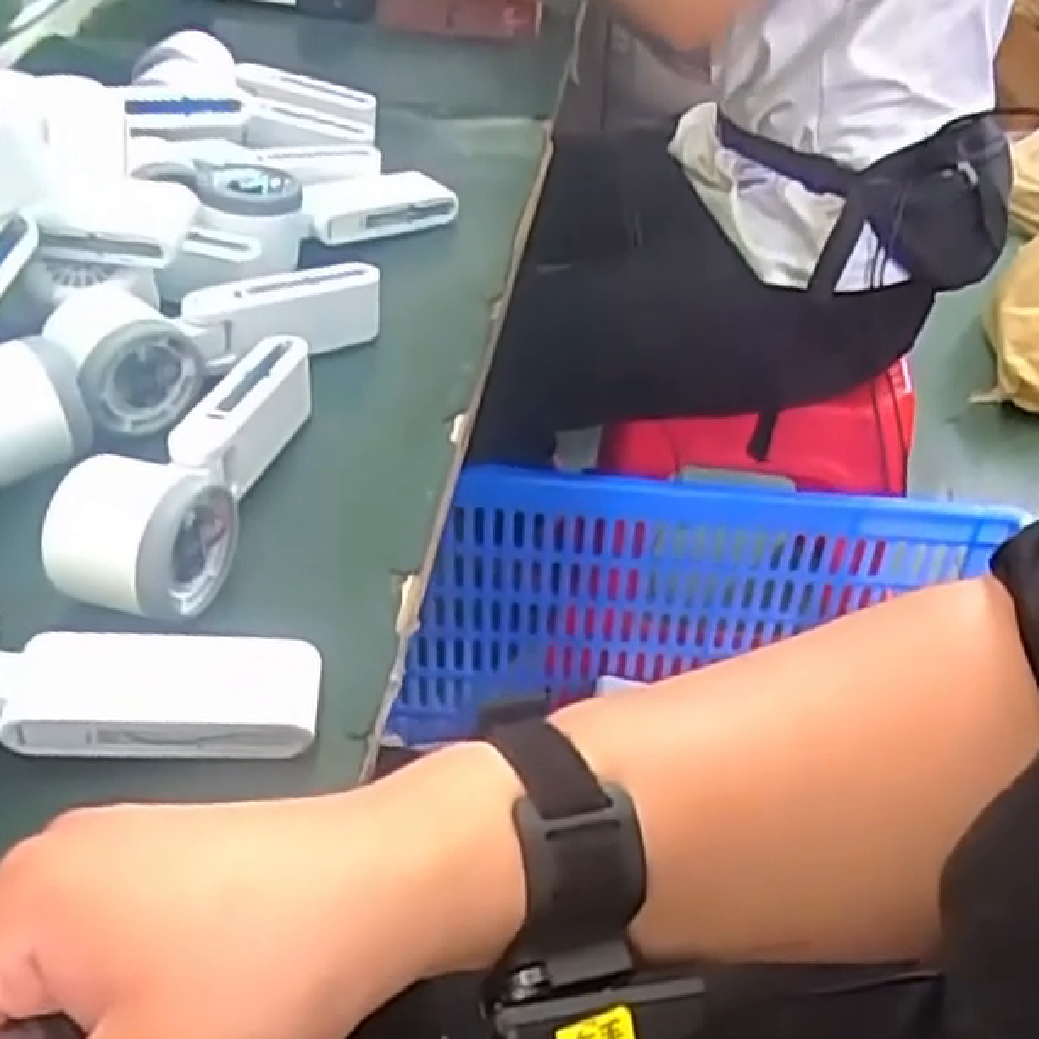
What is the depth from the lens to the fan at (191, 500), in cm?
51.2
